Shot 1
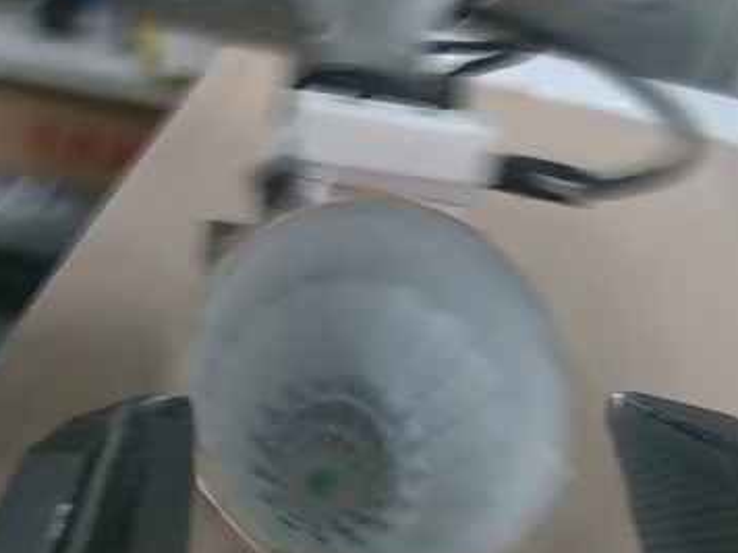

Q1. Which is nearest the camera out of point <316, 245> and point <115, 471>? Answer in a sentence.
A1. That's point <115, 471>.

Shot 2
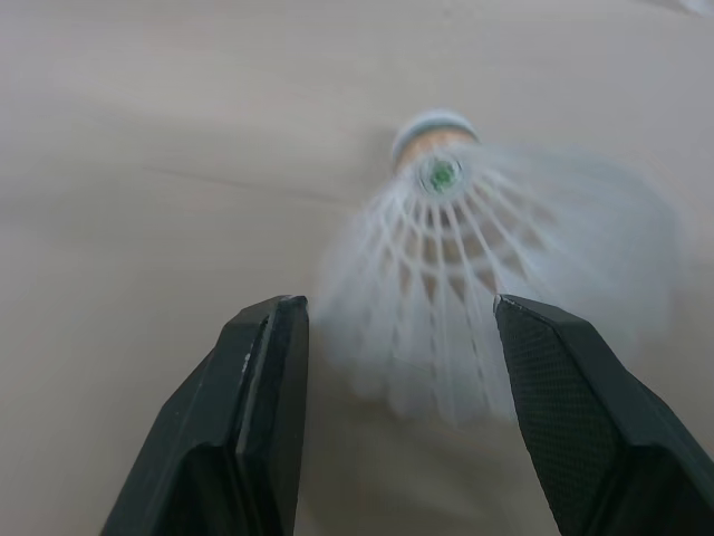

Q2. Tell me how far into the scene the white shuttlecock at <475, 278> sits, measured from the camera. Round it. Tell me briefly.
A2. Close to 11 centimetres.

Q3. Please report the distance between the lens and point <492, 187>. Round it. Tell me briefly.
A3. 12 centimetres or so.

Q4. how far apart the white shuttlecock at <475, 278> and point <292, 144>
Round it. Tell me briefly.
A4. 7 centimetres

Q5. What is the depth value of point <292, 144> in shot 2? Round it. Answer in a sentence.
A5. I'd say 13 centimetres.

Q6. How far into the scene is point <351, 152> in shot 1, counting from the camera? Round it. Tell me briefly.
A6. About 20 centimetres from the camera.

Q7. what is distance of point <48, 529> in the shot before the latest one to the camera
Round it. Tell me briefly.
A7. About 6 centimetres from the camera.

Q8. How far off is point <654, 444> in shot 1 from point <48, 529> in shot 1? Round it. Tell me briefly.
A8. ~6 centimetres

